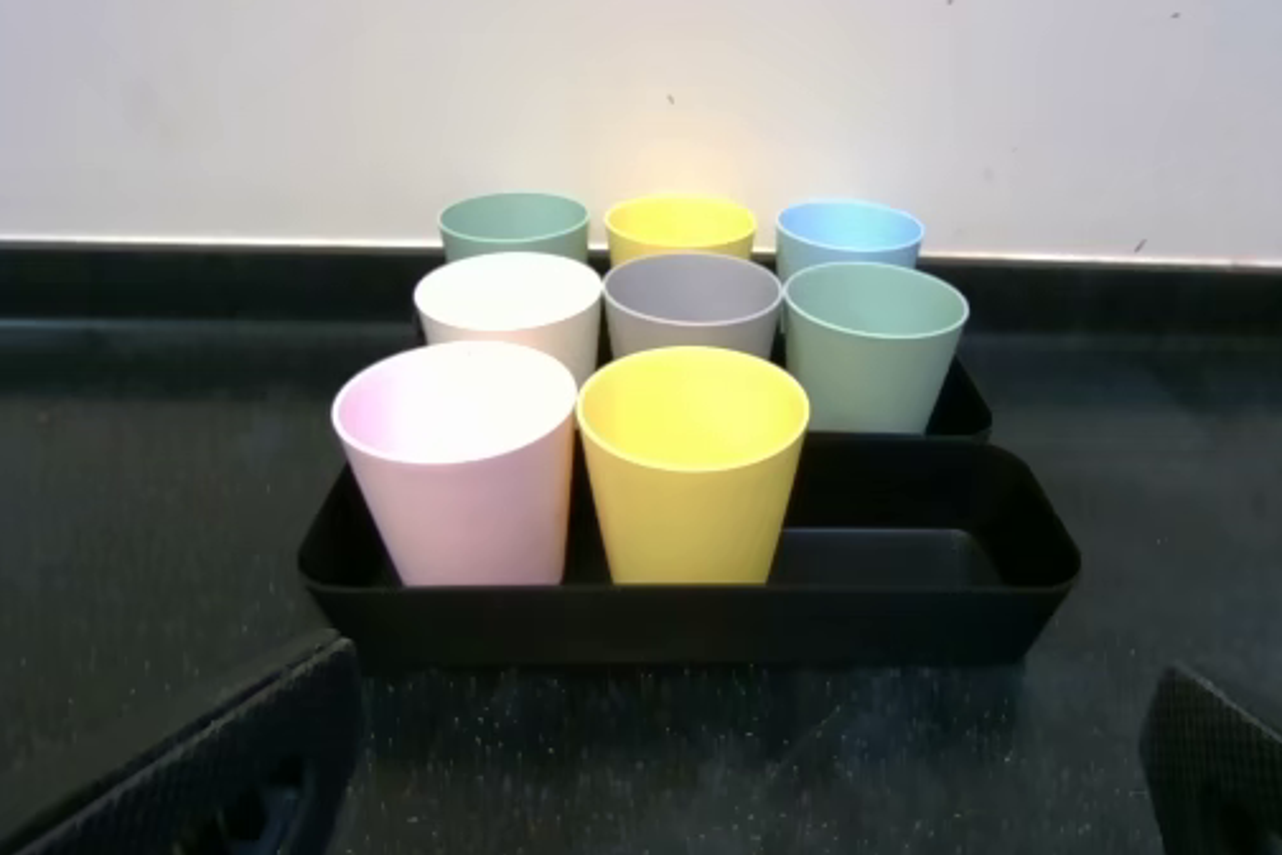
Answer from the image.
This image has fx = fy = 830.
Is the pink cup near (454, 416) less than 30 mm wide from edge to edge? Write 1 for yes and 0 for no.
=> 0
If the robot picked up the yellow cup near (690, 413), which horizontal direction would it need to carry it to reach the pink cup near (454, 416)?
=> left
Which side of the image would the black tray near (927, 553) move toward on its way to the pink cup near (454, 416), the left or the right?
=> left
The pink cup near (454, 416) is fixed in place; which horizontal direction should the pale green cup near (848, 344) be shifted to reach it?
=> left
